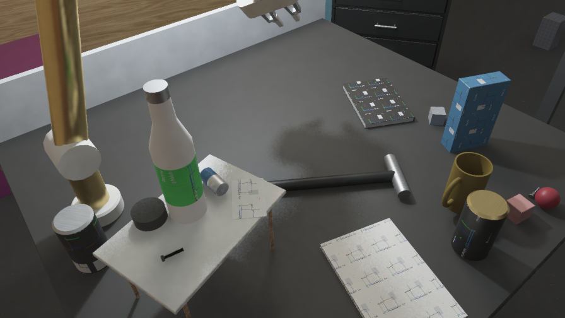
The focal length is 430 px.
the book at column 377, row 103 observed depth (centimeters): 110.6
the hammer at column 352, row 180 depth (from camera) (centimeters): 89.3
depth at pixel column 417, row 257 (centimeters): 76.2
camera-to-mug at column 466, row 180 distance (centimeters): 78.7
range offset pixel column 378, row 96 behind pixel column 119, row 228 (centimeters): 28.3
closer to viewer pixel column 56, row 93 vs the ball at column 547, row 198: pixel column 56, row 93
